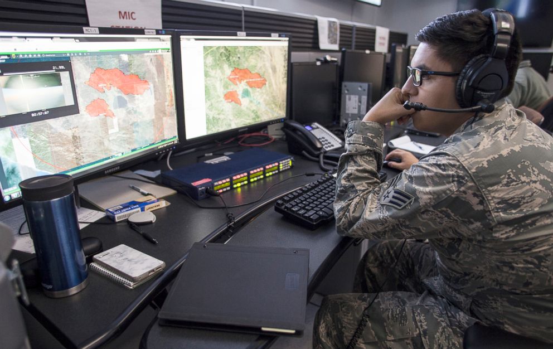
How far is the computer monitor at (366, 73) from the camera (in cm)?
204.9
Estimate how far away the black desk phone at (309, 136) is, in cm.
139.6
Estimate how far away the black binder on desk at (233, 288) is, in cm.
58.1
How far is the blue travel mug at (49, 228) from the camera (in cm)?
56.0
